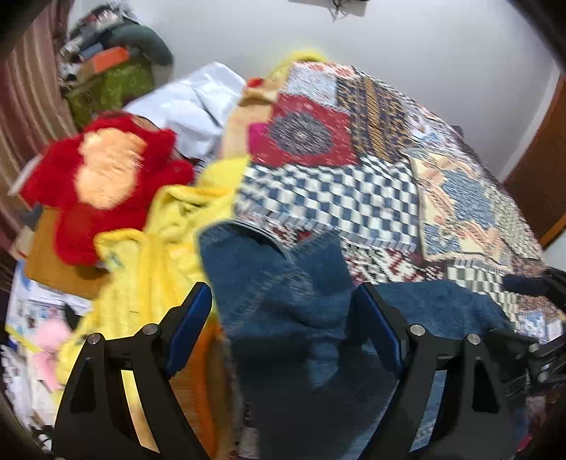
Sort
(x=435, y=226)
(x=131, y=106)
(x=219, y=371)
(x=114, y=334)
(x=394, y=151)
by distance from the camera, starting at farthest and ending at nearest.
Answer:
(x=131, y=106), (x=394, y=151), (x=435, y=226), (x=219, y=371), (x=114, y=334)

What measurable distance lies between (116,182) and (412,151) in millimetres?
479

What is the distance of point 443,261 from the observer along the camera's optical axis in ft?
0.683

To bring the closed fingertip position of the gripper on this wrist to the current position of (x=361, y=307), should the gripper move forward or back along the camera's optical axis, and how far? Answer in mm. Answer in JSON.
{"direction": "back", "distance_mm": 29}

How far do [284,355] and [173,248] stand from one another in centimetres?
16.0

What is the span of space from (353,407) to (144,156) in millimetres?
398

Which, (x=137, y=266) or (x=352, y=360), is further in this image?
(x=137, y=266)

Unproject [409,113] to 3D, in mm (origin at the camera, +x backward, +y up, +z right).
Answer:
(-423, 292, 321)

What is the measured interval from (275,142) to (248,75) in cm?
111.0

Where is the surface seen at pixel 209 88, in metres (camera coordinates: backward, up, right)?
(-0.533, 0.426, -0.221)

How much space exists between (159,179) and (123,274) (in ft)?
0.651

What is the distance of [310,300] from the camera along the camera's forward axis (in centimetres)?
11.8

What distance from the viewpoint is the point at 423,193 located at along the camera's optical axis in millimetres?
257

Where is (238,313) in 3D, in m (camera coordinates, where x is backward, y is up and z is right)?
(-0.131, -0.055, -0.029)

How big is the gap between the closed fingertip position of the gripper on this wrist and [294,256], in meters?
0.053

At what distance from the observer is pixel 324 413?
9.5 centimetres

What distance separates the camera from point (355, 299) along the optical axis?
11.0 centimetres

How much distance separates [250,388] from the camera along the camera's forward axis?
118 mm

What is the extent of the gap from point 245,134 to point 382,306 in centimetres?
33.7

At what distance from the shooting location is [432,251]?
0.729ft

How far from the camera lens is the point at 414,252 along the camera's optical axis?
232 millimetres

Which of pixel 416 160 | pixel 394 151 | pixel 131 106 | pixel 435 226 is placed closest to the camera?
pixel 435 226

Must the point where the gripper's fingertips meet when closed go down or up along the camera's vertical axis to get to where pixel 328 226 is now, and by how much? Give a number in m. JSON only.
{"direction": "up", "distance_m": 0.038}

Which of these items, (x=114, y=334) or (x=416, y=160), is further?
(x=416, y=160)

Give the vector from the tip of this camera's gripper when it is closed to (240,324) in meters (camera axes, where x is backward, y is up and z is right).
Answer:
(0.002, -0.027, -0.027)

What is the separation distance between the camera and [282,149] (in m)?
0.323

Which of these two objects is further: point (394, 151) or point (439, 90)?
point (439, 90)
